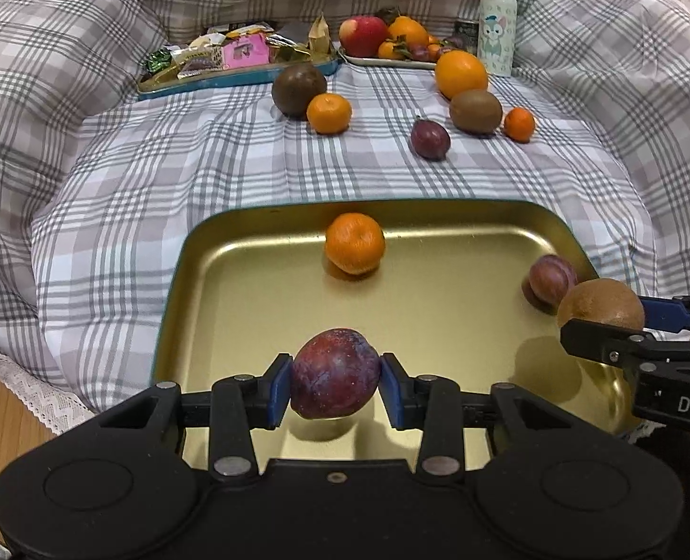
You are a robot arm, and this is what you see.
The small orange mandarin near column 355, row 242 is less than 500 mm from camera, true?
Yep
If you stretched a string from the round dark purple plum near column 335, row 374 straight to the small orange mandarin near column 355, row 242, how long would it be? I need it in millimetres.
~127 mm
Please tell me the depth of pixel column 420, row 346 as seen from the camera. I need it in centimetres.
~22.9 cm
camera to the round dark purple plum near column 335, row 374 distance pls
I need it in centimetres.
~13.2 cm
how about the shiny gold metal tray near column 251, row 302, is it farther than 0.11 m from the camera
Yep
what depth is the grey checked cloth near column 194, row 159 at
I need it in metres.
~0.313 m
